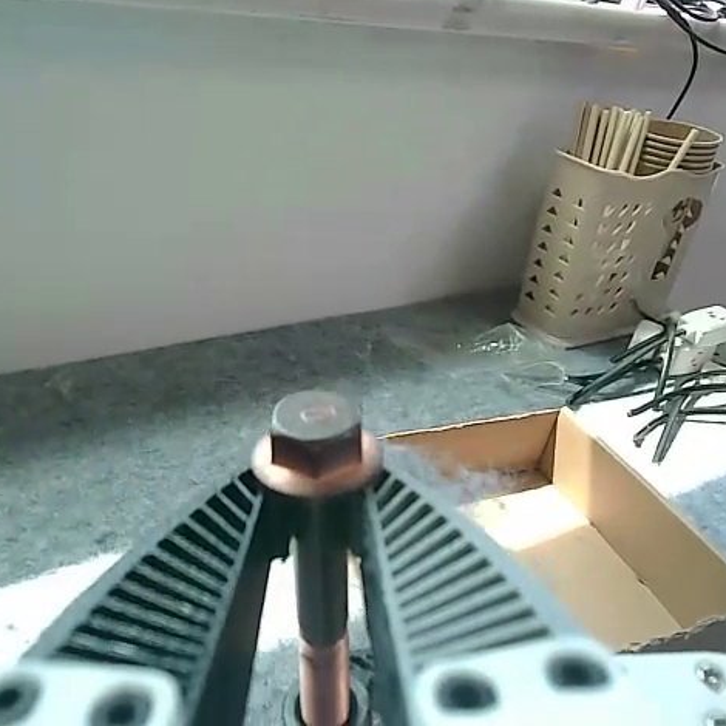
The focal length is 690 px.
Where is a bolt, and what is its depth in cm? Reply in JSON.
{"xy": [314, 424], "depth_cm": 11.8}
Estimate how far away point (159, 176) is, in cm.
47.0
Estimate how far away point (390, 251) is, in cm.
61.1
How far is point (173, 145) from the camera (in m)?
0.464
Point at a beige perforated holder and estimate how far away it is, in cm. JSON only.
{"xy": [612, 235], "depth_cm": 59.7}
